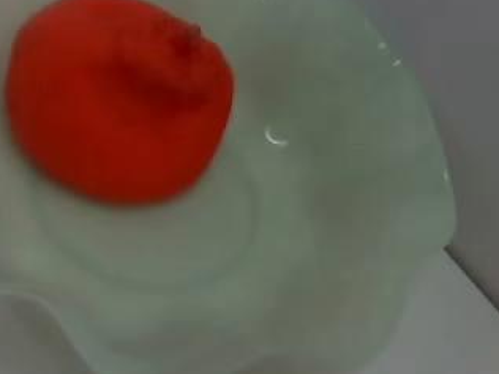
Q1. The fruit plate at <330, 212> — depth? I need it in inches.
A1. It's roughly 15.7 in from the lens.

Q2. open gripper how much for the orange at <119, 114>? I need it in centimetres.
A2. I'd put it at 8.4 cm.

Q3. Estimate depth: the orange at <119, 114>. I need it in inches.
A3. Its depth is about 13.5 in.

